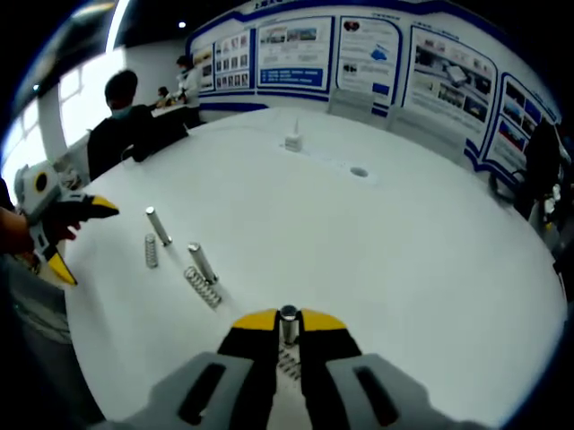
**At what distance from the camera does the surface at <262, 226> appear? Answer in a sentence.**
By my estimate, the surface at <262, 226> is 9.8 inches from the camera.

**Camera-to-surface at <356, 292> range? Answer in a sentence.**
The estimated depth of the surface at <356, 292> from the camera is 7.1 inches.

**So which is further, the surface at <354, 179> or the surface at <203, 369>? Answer in a sentence.**
Of the surface at <354, 179> and the surface at <203, 369>, the one farther from the camera is the surface at <354, 179>.

